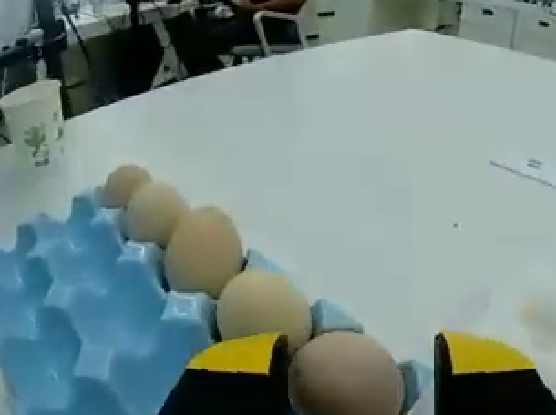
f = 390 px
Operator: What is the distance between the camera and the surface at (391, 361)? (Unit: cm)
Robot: 12.0 cm.
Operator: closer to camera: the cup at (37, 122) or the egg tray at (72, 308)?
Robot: The egg tray.
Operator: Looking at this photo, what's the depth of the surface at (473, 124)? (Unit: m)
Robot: 0.388 m.
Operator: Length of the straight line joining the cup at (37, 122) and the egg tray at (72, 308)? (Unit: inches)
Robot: 9.1 in.
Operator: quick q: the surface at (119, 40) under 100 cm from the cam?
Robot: No.
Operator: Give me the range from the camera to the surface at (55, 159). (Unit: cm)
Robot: 34.1 cm.
